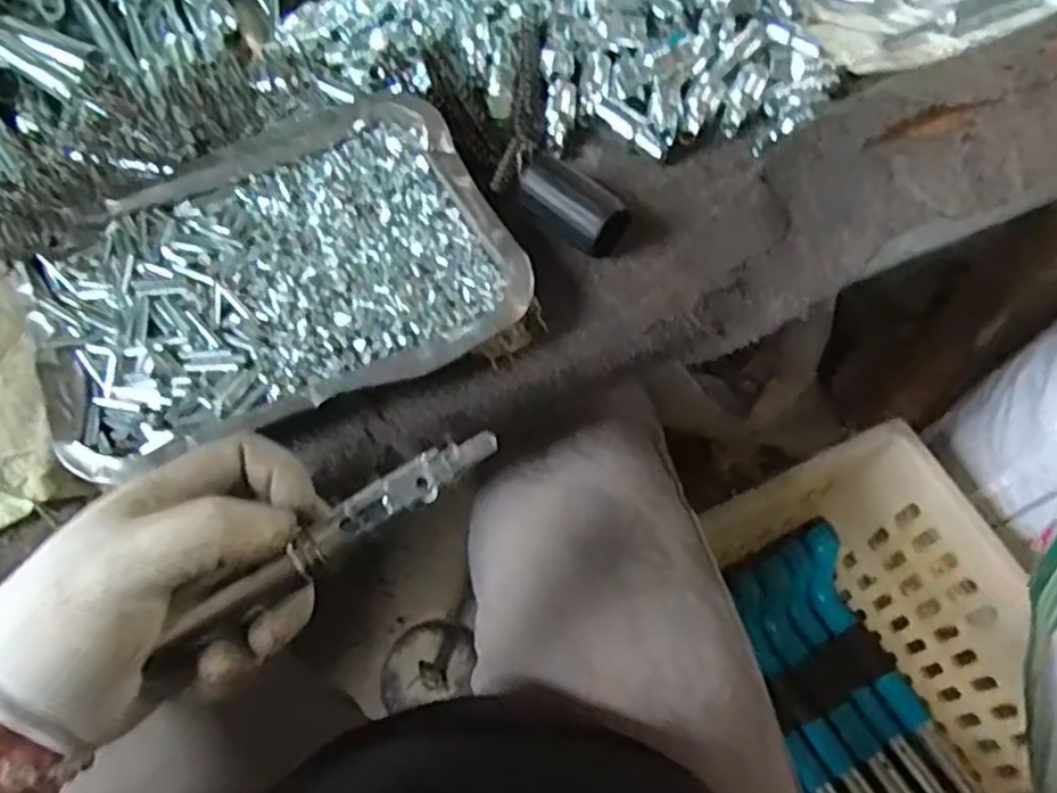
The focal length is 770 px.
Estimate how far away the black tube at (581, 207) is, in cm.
44.9
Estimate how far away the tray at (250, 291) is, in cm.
42.0
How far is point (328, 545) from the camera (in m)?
0.29
